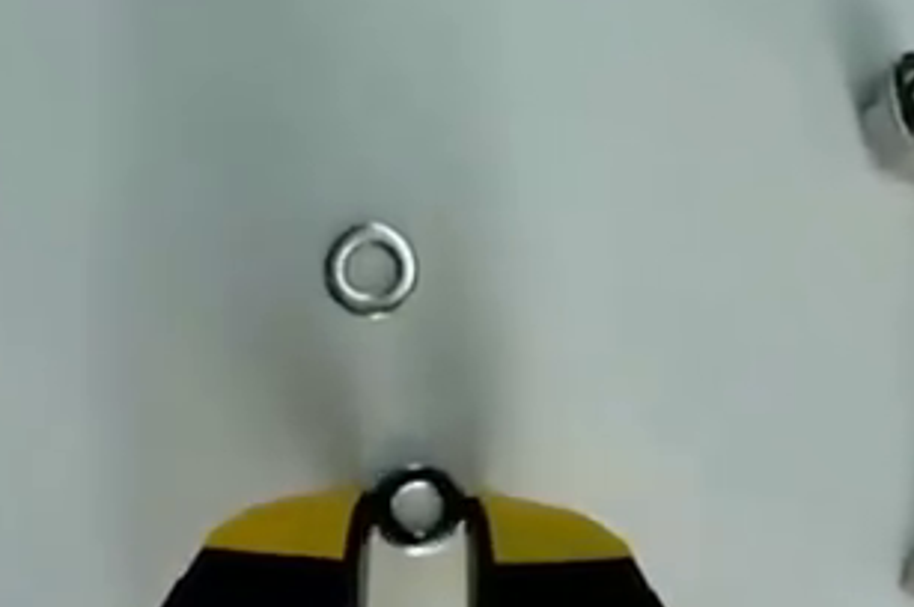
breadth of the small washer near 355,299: 0.02 m.
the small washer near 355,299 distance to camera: 0.13 m.
